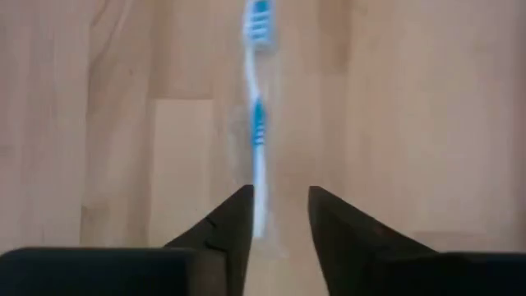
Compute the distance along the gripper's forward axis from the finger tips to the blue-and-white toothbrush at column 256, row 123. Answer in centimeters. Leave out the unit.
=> 8.3
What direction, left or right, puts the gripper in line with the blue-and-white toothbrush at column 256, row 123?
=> left
